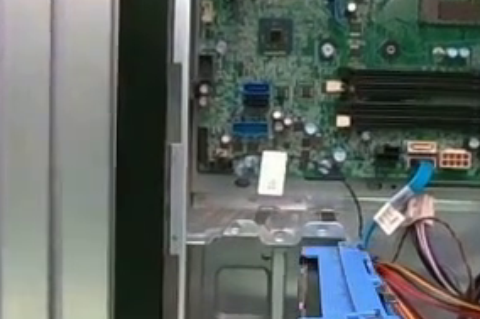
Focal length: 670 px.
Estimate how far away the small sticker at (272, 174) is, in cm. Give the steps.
Real size ≈ 2.4 cm
Edges: (269, 194), (276, 151)
Apparent size = √((276 − 269)² + (194 − 151)²) = 44 px
Distance from the camera = focal length × real size / apparent size = 670 × 2.4 / 44 = 36.5 cm
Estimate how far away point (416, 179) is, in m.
0.367
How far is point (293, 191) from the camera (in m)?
0.420
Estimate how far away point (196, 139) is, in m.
0.415
